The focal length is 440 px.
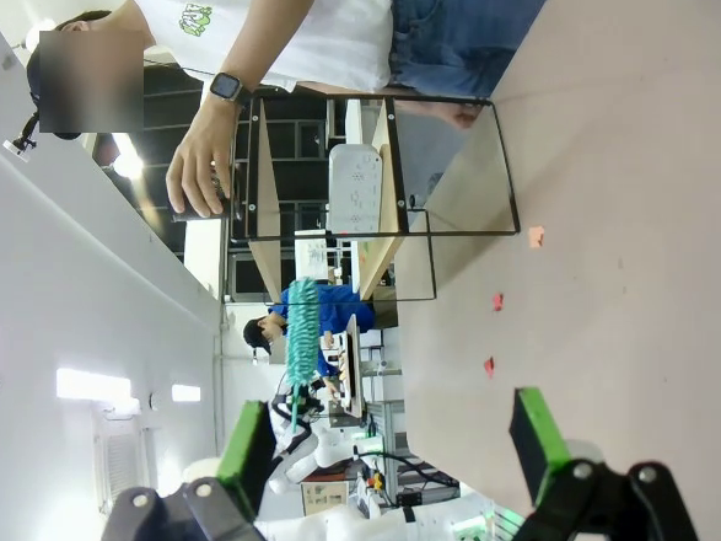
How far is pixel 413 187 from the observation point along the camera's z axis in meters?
2.21

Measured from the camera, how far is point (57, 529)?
167.3cm

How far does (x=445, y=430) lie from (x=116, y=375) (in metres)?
2.74

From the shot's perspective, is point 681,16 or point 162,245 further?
point 162,245

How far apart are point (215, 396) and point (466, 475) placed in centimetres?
507.4

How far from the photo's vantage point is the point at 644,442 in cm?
29.9

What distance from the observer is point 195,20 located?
59.4 cm

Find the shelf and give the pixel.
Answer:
[383, 229]

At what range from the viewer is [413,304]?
1131 millimetres

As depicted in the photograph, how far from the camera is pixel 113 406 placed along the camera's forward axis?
2.66m

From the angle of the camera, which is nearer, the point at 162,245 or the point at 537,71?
the point at 537,71

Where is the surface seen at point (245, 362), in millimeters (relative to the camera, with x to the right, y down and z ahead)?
(-1475, 1161, 5432)

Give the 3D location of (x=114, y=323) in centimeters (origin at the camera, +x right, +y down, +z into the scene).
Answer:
(-177.4, 37.6, 284.2)

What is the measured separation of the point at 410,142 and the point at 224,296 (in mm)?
4000

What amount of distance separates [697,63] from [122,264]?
345.2 cm

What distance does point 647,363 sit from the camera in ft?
1.00

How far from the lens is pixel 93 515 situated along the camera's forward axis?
2.08 m
